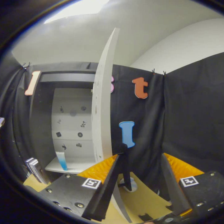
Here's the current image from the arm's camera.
est. distance the point at (196, 111) to the cabinet shelf at (73, 168): 104 cm
depth at the cabinet shelf at (73, 168): 53 cm
the point at (173, 48) distance from viewpoint: 98 cm
the point at (154, 98) distance from viewpoint: 99 cm
